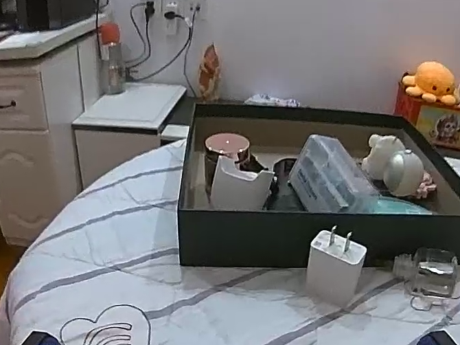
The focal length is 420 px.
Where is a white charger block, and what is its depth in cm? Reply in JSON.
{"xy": [334, 264], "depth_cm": 30.6}
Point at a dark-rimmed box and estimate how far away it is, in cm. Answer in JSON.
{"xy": [273, 239], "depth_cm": 33.2}
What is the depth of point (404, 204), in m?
0.382
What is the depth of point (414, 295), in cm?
33.0
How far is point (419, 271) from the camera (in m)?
0.330
